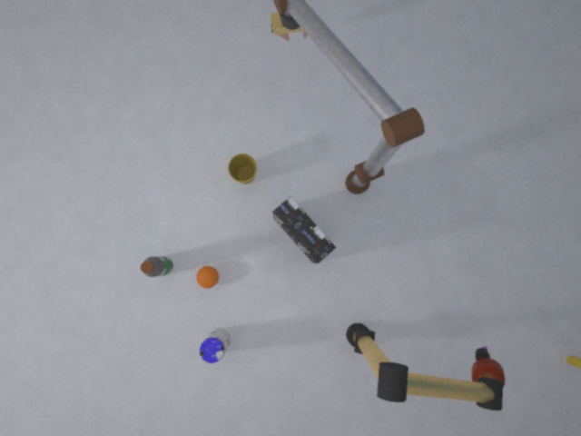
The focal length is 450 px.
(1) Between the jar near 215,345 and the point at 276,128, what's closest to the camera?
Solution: the jar near 215,345
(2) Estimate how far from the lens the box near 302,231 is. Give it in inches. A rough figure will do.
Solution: approximately 44 inches
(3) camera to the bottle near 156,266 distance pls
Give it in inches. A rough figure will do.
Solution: approximately 46 inches
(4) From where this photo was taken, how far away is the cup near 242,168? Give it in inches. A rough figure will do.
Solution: approximately 52 inches
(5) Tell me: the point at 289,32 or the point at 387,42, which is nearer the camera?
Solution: the point at 289,32
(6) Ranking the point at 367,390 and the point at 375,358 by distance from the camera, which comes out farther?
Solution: the point at 367,390
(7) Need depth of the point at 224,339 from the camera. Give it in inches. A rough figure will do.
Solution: approximately 47 inches
